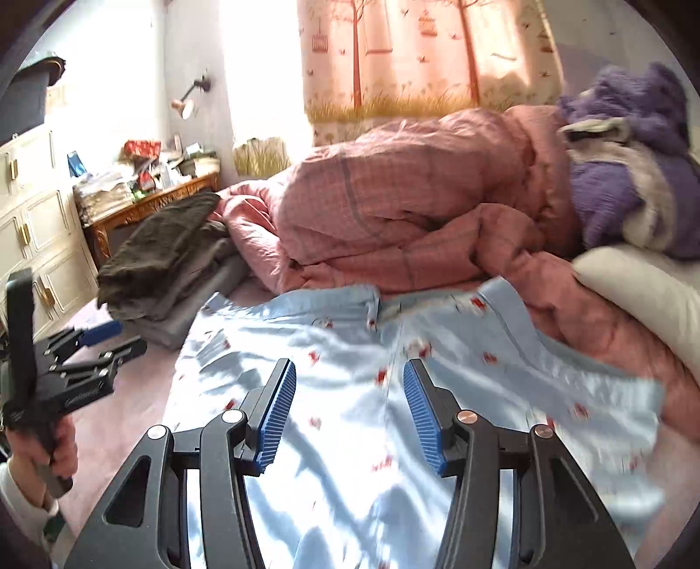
| the point at column 304, row 336 rearward offset from the point at column 341, row 433 | 11.1 centimeters |
| the point at column 305, row 278 depth estimate | 40.9 centimeters |
| the point at column 432, row 253 range from camera | 34.2 centimeters |
| the point at column 205, row 135 farther than the point at column 315, row 343 by | 104.6 centimeters |
